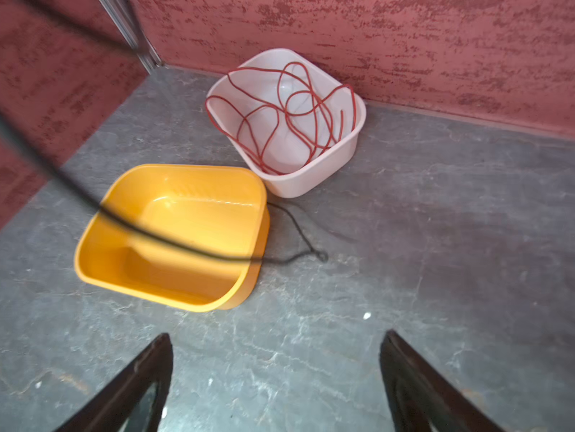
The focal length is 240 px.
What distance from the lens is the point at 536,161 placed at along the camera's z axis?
302 millimetres

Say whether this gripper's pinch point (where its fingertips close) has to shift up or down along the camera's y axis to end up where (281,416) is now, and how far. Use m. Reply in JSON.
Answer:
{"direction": "down", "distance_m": 0.134}

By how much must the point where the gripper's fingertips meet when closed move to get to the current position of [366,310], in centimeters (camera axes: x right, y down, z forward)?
(9.1, 4.5, 17.2)

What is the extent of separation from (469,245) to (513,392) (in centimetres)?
12.2

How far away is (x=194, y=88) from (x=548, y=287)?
2.044ft

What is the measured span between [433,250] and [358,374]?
147 mm

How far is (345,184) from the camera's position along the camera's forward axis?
0.338m

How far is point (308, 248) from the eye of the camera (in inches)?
12.19

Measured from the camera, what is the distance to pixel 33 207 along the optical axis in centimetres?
45.9

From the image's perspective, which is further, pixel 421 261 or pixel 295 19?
pixel 295 19

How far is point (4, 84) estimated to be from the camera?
43.0 centimetres

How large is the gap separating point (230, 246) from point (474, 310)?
0.901 feet

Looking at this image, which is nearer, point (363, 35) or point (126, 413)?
point (126, 413)

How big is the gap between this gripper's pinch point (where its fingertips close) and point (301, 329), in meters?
0.190

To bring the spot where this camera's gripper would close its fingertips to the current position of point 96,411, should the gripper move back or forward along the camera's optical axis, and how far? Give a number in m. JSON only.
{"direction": "back", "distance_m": 0.034}

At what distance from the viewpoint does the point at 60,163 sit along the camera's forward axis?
1.800 feet

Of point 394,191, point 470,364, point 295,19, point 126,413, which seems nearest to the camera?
point 126,413

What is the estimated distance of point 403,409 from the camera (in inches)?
3.25

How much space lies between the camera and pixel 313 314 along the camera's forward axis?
0.903 ft

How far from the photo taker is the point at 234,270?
12.22 inches

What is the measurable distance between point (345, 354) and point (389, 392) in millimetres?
181

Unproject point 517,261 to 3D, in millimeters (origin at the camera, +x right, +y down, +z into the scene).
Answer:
(230, 43, 261)

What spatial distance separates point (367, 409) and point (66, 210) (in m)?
0.561

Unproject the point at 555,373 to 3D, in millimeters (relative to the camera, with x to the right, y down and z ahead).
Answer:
(223, 123, 221)

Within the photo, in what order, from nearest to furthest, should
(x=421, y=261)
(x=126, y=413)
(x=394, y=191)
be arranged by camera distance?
1. (x=126, y=413)
2. (x=421, y=261)
3. (x=394, y=191)

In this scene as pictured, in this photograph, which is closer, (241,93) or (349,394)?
(349,394)

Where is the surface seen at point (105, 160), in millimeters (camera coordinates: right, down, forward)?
(-379, -107, 477)
